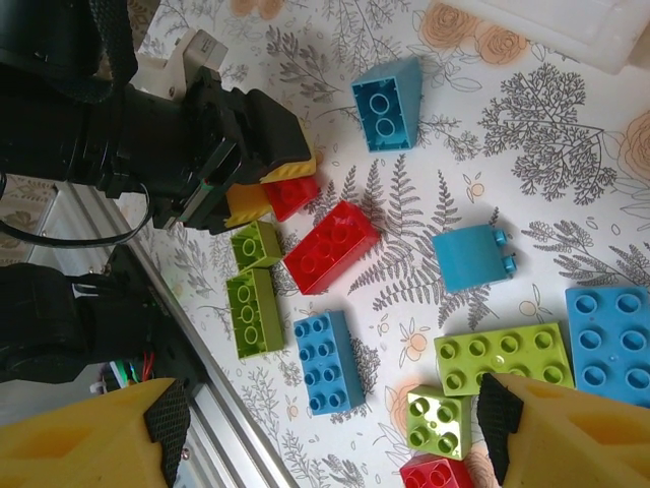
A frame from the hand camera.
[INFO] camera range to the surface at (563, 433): 6.3 centimeters
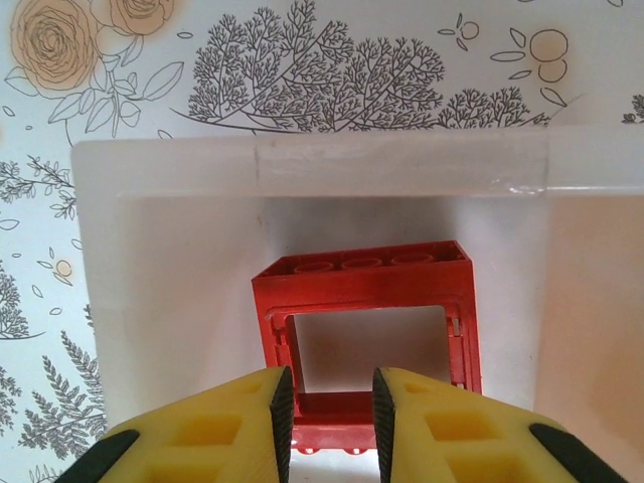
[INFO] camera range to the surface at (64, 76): 15.4 centimeters
